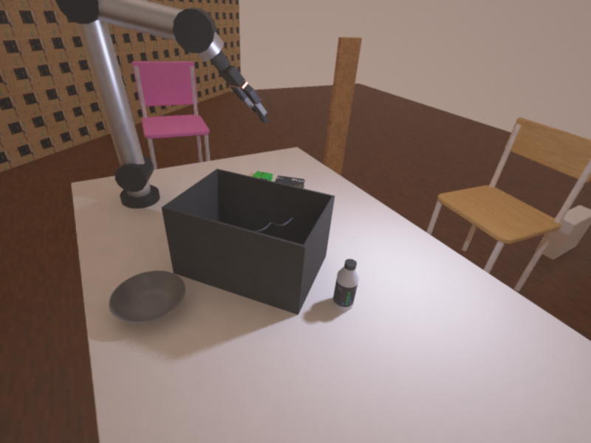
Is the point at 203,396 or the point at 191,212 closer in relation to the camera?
the point at 203,396

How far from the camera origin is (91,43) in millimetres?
938

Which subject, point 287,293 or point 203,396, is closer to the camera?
point 203,396

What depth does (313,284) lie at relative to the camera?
945mm

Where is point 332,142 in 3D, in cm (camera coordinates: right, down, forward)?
(26.9, -57.2, 239.1)

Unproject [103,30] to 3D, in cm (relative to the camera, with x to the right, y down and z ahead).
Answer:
(-54.5, -54.1, 94.0)

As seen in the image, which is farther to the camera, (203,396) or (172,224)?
(172,224)

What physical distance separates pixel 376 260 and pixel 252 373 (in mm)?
532

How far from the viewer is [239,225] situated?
111.1 centimetres

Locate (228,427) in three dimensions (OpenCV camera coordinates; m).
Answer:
(-0.124, 0.383, 0.616)

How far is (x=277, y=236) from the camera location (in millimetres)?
1078

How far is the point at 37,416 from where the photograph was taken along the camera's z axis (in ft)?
3.819

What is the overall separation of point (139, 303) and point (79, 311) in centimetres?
95.6

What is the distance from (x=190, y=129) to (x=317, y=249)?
1857mm

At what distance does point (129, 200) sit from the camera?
3.920 ft

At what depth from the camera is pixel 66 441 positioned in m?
1.104

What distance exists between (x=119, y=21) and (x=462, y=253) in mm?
2107

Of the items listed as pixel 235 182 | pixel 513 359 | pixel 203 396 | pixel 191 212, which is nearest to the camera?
pixel 203 396

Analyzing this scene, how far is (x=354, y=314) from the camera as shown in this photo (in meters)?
0.862

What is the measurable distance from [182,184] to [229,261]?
0.679 meters

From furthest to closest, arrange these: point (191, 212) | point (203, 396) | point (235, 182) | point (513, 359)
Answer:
point (235, 182) > point (191, 212) > point (513, 359) > point (203, 396)

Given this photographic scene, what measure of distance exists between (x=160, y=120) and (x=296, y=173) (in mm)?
1489

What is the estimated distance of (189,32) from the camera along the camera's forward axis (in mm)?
874
